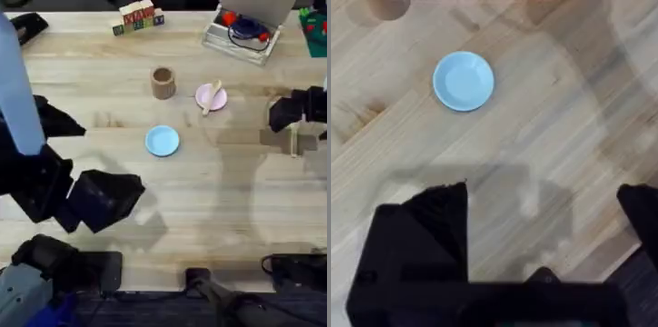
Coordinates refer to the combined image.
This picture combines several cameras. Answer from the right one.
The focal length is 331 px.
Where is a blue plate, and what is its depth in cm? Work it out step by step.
Position in the image: (463, 81)
Edges: (432, 81), (494, 81)
Span in pixels = 494 - 432 = 62 px
Real span: about 8.1 cm
Distance from the camera = focal length * real span / span in pixels = 331 * 8.1 / 62 = 43.2 cm
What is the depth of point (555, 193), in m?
0.439
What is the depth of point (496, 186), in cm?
43.3
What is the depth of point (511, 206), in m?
0.433
